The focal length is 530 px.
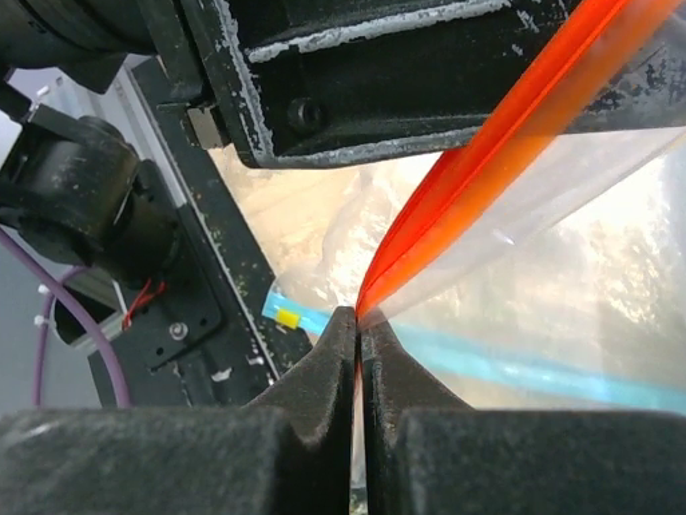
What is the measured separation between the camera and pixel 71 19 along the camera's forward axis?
0.143m

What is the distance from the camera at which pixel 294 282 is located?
1.054 ft

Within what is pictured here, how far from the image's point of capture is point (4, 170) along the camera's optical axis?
31.2 centimetres

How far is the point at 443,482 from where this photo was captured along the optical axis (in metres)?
0.031

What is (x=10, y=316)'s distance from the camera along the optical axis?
478 mm

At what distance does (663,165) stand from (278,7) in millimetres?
306

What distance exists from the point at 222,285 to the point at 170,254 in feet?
0.171

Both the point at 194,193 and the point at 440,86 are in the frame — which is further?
the point at 194,193

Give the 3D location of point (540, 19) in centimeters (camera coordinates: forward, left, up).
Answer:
(8.7, -3.3, 4.0)

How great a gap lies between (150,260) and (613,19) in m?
0.388

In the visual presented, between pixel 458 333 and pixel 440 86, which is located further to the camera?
pixel 458 333

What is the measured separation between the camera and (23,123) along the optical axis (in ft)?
1.047

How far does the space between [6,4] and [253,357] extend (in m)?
0.278

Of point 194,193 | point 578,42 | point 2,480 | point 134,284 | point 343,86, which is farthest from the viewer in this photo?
point 194,193

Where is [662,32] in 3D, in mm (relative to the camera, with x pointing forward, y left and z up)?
(81, -51, 36)

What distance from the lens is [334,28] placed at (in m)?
0.101

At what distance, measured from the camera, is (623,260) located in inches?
12.19

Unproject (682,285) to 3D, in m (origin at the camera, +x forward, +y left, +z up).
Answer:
(0.301, -0.202, -0.017)

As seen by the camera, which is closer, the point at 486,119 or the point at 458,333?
the point at 486,119

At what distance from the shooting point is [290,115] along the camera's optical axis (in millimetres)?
110

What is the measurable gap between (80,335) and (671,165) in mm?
457

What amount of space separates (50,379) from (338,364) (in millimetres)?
419

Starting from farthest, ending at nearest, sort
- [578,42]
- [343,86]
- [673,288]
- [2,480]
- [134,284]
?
[134,284] → [673,288] → [343,86] → [578,42] → [2,480]
